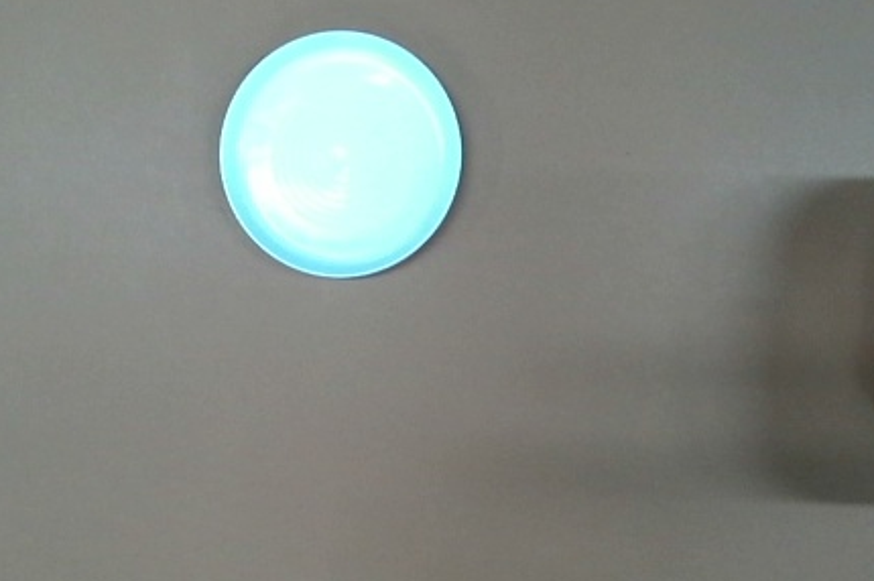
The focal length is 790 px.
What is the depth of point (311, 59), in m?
0.602
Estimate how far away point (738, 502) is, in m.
0.637
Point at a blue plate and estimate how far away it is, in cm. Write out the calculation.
Location: (338, 139)
Opposite edges: (340, 31), (340, 277)
Span in the image = 277 − 31 = 246 px
True span ≈ 18.6 cm
Depth = focal length × true span ÷ span in the image = 790 × 18.6 ÷ 246 = 59.7 cm
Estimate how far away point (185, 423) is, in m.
0.649
